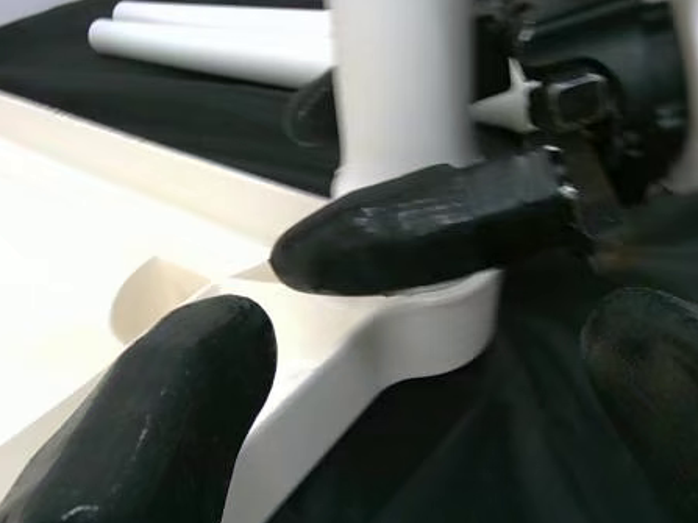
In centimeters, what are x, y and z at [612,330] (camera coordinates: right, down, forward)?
(3.9, 1.0, 9.2)

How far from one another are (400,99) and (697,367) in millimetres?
108

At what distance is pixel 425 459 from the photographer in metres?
0.181

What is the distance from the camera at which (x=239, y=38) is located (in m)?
0.408

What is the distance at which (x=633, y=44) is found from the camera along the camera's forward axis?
142mm

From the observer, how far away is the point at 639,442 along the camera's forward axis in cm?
8.3

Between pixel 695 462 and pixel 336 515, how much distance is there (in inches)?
4.71

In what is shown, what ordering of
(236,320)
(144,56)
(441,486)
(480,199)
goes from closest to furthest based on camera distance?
(236,320) → (480,199) → (441,486) → (144,56)

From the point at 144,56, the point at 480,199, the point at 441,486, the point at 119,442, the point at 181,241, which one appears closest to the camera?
the point at 119,442

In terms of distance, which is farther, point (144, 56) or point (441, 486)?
point (144, 56)

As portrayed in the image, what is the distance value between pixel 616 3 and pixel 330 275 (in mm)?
88

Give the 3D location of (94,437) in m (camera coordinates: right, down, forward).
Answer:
(-0.025, 0.017, 0.063)

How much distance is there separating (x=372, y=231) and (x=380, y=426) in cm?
8.8

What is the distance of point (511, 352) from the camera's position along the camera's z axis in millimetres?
211

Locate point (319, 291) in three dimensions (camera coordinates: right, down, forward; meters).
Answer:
(-0.006, 0.007, 0.139)

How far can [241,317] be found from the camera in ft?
0.306

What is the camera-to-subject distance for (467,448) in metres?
0.182

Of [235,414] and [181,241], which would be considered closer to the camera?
[235,414]

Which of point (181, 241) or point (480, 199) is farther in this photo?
point (181, 241)

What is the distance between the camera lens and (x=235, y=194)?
0.242 meters

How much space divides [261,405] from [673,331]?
2.39 inches

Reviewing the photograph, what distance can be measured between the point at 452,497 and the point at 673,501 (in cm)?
10.2

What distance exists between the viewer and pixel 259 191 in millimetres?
233
